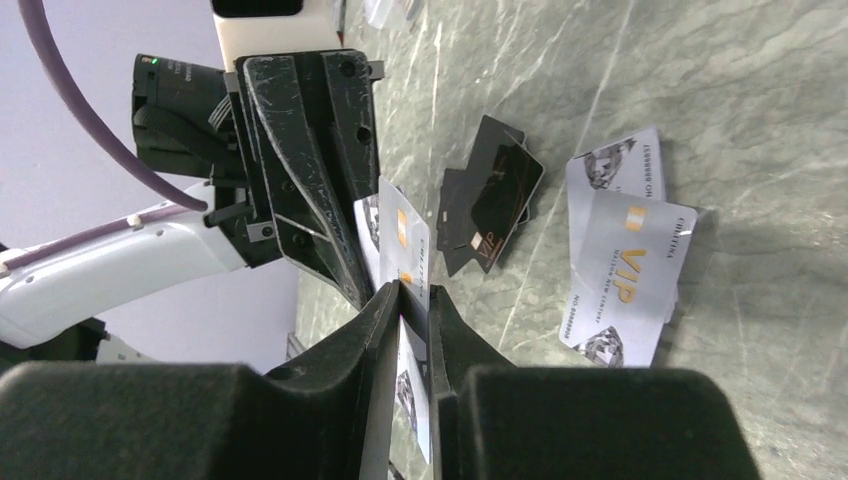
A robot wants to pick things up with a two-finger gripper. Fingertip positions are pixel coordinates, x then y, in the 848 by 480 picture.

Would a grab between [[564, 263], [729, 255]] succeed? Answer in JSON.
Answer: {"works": true}

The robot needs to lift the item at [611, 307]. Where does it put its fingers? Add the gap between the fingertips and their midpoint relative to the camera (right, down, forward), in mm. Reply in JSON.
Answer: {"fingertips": [[564, 237], [723, 249]], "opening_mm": 87, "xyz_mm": [97, 2, 212]}

